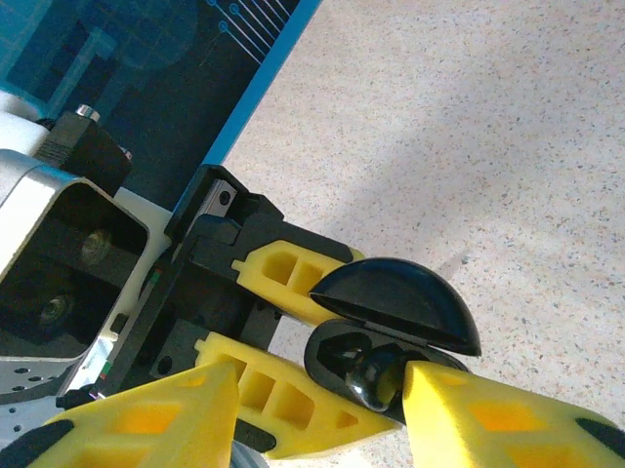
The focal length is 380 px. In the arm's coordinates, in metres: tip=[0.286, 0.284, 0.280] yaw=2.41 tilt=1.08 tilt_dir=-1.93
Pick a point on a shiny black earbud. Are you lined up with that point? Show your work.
Shiny black earbud: at (369, 382)
Where the gripper would land if lowered straight down: (344, 385)
Offset right in the image ≈ 0.011 m
Offset up in the image ≈ -0.002 m
Image right, in the arm's axes = (cos(yaw), sin(yaw)) = (cos(2.41), sin(2.41)) = (-0.744, 0.668)
Image up, in the arm's axes = (-sin(yaw), cos(yaw)) = (-0.668, -0.744)
Move = offset right × image right + offset up × image up = 0.011 × (-0.744, 0.668) + (-0.002) × (-0.668, -0.744) = (-0.007, 0.009) m
Goal = tip + move = (0.286, 0.284) + (-0.007, 0.009) = (0.279, 0.293) m
Distance to move = √((-0.007)² + 0.009²) = 0.011 m
Lined up (within 0.02 m)? 0.011 < 0.02, so yes
